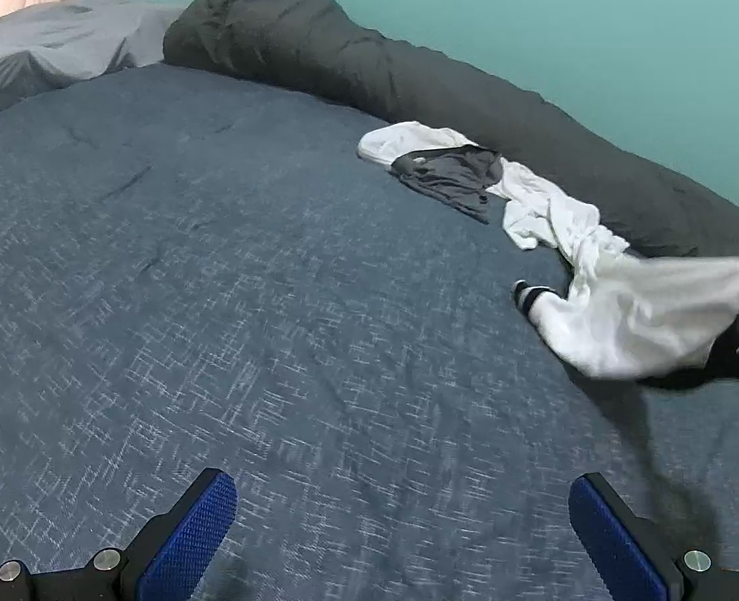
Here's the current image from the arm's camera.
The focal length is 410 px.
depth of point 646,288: 301 mm
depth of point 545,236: 624 mm
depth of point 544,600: 184 mm
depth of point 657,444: 327 mm
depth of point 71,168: 359 mm
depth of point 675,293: 270 mm
